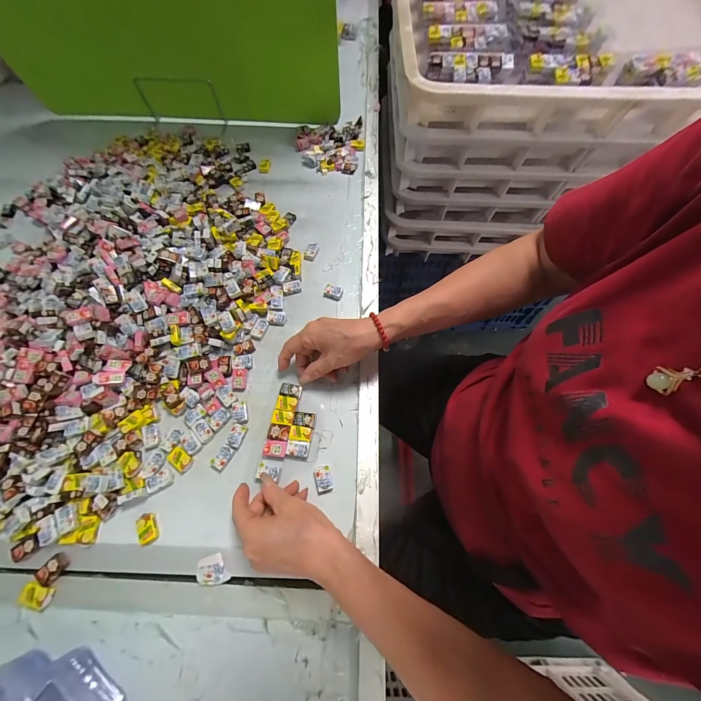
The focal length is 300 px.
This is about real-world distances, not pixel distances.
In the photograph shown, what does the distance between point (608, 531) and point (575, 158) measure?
2.000ft

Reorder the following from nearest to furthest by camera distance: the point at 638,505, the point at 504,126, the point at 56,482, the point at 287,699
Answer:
the point at 638,505 → the point at 287,699 → the point at 56,482 → the point at 504,126

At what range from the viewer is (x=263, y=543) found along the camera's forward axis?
252 millimetres

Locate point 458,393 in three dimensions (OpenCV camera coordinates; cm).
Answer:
(14.6, 5.9, 40.3)

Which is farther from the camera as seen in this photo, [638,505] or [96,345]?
[96,345]

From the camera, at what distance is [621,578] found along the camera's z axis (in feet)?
0.545

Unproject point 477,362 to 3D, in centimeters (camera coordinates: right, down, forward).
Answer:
(21.9, 2.1, 51.4)

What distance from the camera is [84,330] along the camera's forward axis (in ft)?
1.197

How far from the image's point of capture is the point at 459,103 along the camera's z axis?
0.447m

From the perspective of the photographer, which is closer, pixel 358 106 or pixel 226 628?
pixel 226 628

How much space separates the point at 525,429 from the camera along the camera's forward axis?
0.243m

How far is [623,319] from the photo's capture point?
0.631 ft

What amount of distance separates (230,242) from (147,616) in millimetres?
472

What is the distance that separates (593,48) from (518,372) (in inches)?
21.85

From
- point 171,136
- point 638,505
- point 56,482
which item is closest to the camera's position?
point 638,505

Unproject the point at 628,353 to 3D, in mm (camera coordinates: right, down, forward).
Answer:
(172, 2, 185)

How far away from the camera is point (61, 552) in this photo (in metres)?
0.314

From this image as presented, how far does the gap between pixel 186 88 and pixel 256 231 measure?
14.22 inches

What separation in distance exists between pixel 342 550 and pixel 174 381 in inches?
11.23

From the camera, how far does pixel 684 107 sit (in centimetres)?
44.9

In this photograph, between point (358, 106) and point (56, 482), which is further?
point (358, 106)

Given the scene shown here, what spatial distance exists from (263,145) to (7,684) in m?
0.772

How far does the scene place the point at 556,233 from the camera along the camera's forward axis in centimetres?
29.8
